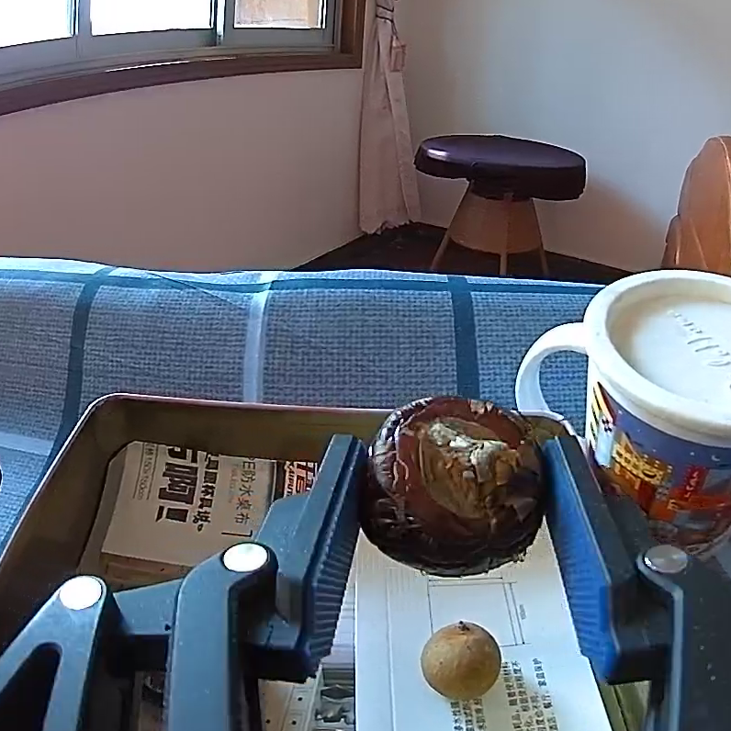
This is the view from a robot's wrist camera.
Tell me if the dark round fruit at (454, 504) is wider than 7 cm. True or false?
False
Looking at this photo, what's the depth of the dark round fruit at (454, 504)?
Approximately 10.2 cm
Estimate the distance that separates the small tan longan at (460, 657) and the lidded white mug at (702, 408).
Approximately 10.6 cm
